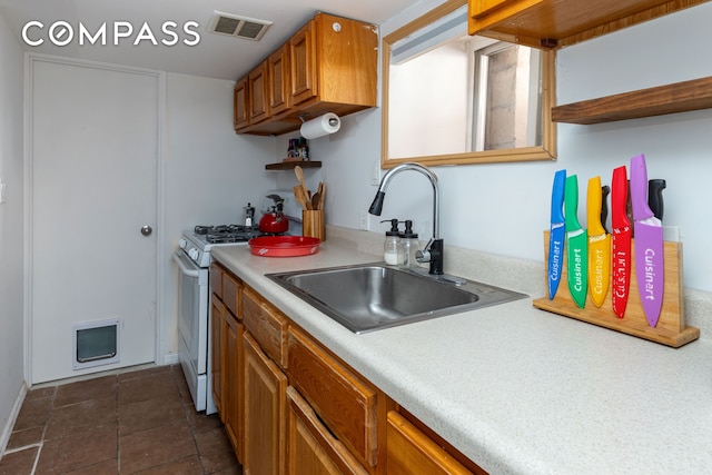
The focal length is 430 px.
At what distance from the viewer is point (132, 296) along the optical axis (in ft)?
9.15

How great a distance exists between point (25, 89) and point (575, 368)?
116 inches

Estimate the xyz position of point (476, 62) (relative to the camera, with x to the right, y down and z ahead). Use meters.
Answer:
(0.44, -0.63, 1.55)

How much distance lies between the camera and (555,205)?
3.51 ft

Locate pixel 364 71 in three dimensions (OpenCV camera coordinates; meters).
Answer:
(0.04, -0.74, 1.92)

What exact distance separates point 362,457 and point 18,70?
102 inches

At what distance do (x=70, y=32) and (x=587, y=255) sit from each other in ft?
8.13

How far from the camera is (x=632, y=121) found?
1020 mm

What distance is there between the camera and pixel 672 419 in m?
0.57

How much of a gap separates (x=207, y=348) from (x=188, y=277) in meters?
0.42

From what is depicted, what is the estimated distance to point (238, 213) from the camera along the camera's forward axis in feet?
10.1

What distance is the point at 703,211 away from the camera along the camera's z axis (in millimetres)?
916

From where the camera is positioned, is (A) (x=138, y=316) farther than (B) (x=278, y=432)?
Yes

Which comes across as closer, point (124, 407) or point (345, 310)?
point (345, 310)

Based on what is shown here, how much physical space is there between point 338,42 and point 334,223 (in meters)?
0.94

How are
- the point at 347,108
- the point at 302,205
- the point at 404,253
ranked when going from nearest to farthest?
1. the point at 404,253
2. the point at 347,108
3. the point at 302,205

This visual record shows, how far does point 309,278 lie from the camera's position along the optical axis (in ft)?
4.97

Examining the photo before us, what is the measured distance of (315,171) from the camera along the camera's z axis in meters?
2.61

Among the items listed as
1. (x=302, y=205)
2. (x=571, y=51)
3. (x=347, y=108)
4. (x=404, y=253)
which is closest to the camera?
(x=571, y=51)

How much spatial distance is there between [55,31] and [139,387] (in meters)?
1.95

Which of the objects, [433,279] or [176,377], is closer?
[433,279]

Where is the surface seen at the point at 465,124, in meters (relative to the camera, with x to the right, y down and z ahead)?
(0.40, -0.41, 1.57)

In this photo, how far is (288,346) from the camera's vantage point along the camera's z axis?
1181 millimetres
